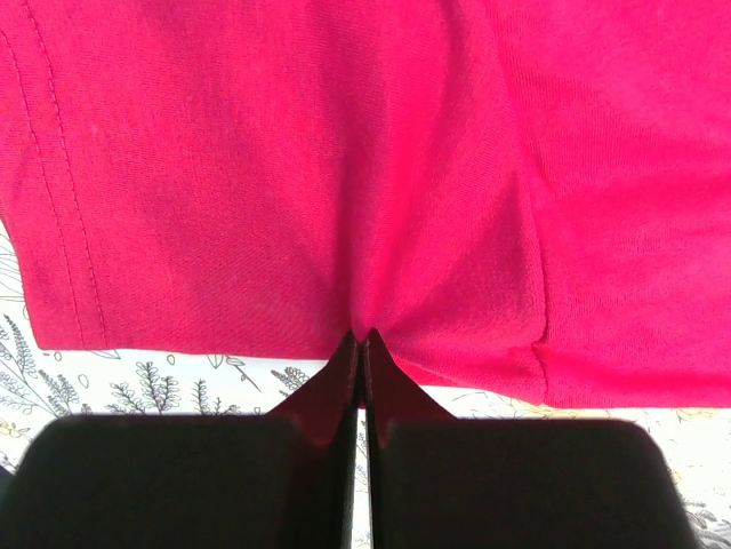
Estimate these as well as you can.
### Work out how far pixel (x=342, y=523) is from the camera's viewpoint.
Somewhere near 6.7 cm.

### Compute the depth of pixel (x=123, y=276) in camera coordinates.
Around 13.8 cm.

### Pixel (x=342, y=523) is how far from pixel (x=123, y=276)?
~10.8 cm

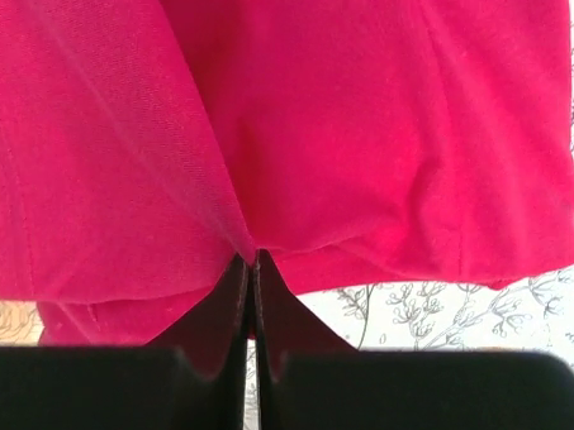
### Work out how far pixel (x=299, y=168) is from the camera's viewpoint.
Somewhere near 20.0 cm.

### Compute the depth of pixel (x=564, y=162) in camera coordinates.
Around 21.2 cm.

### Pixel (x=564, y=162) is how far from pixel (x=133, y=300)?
~18.6 cm

